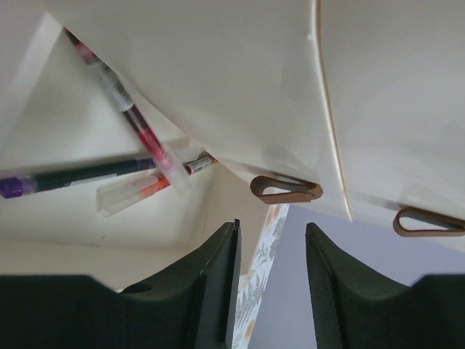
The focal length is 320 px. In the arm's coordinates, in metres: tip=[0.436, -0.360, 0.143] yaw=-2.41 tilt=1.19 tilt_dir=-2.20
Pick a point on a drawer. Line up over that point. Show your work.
Drawer: pixel (41, 232)
Where the gripper would land: (83, 167)
Offset right in the image ≈ -0.031 m
Offset up in the image ≈ -0.027 m
Image right, in the arm's axes = (cos(yaw), sin(yaw)) = (cos(-2.41), sin(-2.41)) = (-0.744, -0.668)
Image up, in the arm's axes = (-sin(yaw), cos(yaw)) = (0.668, -0.744)
Move = offset right * image right + offset up * image up = -0.031 * (-0.744, -0.668) + (-0.027) * (0.668, -0.744) = (0.005, 0.041) m
Goal = tip + move = (0.436, -0.360) + (0.005, 0.041) = (0.441, -0.319) m
Length of the move = sqrt(0.005^2 + 0.041^2) = 0.041 m
Lined up before the move (within 0.02 m)? 0.041 >= 0.02, so no
